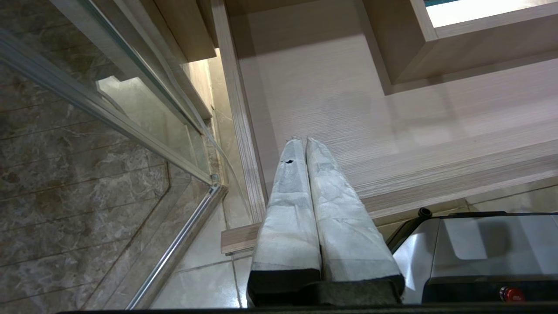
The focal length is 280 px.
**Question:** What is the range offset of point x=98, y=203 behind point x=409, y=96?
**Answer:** 154 millimetres

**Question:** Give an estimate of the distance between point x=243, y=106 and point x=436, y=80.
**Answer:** 321 millimetres

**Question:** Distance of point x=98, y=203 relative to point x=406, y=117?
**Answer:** 620 millimetres

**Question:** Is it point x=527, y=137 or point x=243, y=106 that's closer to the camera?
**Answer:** point x=243, y=106

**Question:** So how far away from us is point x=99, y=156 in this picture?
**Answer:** 617 millimetres

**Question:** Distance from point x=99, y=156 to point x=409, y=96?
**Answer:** 636 millimetres

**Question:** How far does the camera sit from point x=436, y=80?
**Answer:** 438 millimetres

